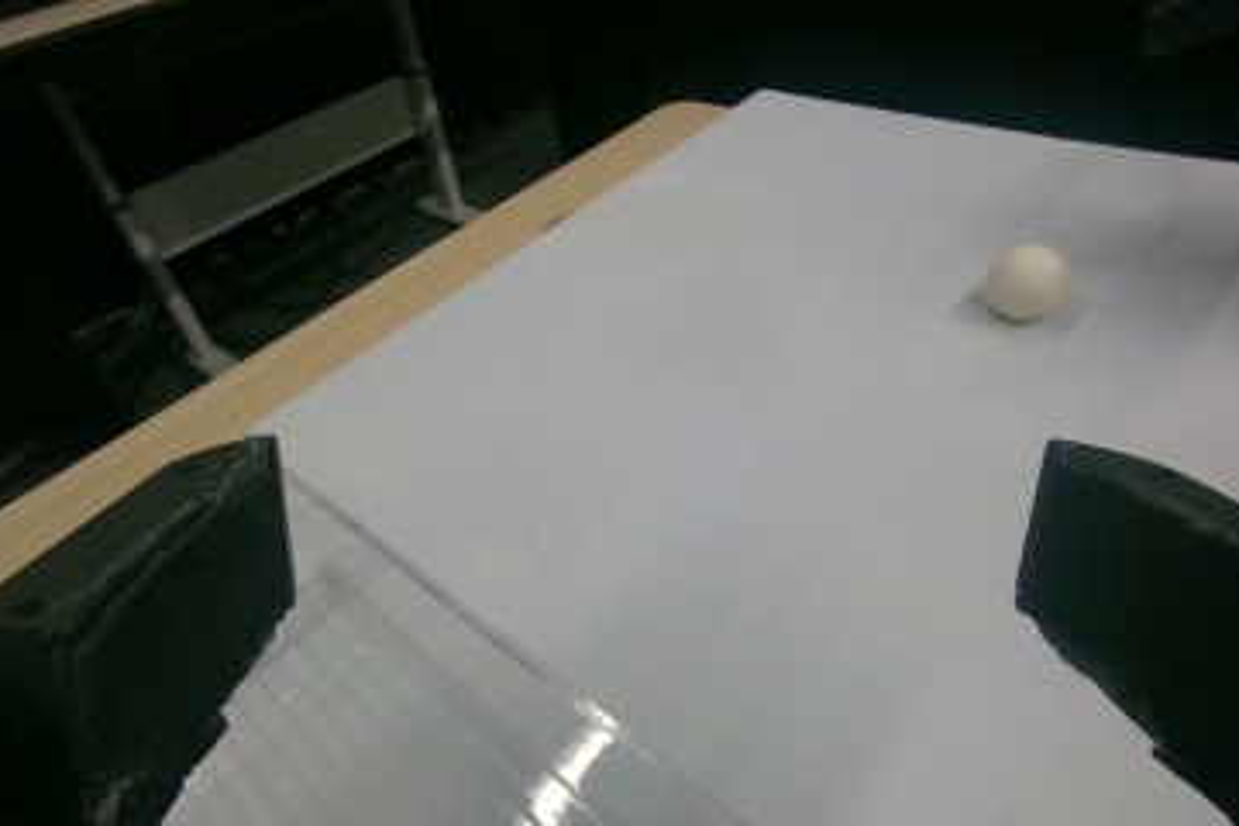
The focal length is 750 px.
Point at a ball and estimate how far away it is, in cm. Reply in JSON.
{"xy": [1027, 280], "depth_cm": 38.4}
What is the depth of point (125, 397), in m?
1.686
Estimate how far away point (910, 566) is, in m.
0.308
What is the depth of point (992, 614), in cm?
28.7
